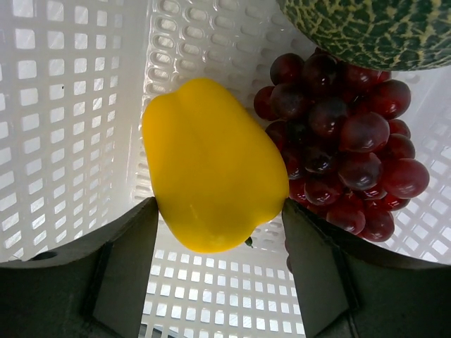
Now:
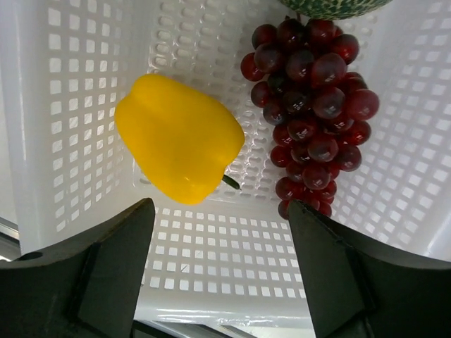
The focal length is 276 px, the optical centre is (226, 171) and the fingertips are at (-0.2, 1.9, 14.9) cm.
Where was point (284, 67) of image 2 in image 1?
[307, 115]
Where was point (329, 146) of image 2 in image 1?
[355, 220]
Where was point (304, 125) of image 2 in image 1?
[325, 189]
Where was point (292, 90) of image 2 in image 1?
[314, 146]
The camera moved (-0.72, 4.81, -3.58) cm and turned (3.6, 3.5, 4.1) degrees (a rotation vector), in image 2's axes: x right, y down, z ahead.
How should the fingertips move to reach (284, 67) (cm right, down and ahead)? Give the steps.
In image 1: (307, 115)
Lens distortion: small
With the camera's turn undone = (307, 115) rotated by (-3.6, -3.5, -4.1) degrees = (285, 129)
Shift in y = 129 − 67 = 62 px
Pixels from centre = 129 − 171 = -42 px
Depth = (focal length × move down − pixels from centre × move ahead) ÷ shift = (276 × 4.81 − (-42) × (-3.58)) ÷ 62 = (1327.56 − 150.36) ÷ 62 = 1177.2 ÷ 62 = 19.0 cm
Right of the camera = (x − centre x) × depth ÷ focal length = (284 − 226) × 19.0 ÷ 276 = 4.0 cm
Down from the camera = (y − centre y) × depth ÷ focal length = (67 − 171) × 19.0 ÷ 276 = -7.2 cm
Offset = (right, down, depth) − fingertips = (4.0, -7.2, 19.0) − (-0.2, 1.9, 14.9) = (4.2, -9.1, 4.1) cm
Between the fingers? no
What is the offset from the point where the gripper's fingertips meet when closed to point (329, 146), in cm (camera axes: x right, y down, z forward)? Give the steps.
In image 1: (355, 220)
Lens distortion: small
With the camera's turn undone = (355, 220) rotated by (-3.6, -3.5, -4.1) degrees = (340, 228)
Shift in y = 228 − 146 = 82 px
Pixels from centre = 228 − 171 = 57 px
Depth = (focal length × move down − pixels from centre × move ahead) ÷ shift = (276 × 4.81 − 57 × (-3.58)) ÷ 82 = (1327.56 − (-204.06)) ÷ 82 = 1531.62 ÷ 82 = 18.7 cm
Right of the camera = (x − centre x) × depth ÷ focal length = (329 − 226) × 18.7 ÷ 276 = 7.0 cm
Down from the camera = (y − centre y) × depth ÷ focal length = (146 − 171) × 18.7 ÷ 276 = -1.7 cm
Offset = (right, down, depth) − fingertips = (7.0, -1.7, 18.7) − (-0.2, 1.9, 14.9) = (7.2, -3.6, 3.8) cm
Between the fingers? no
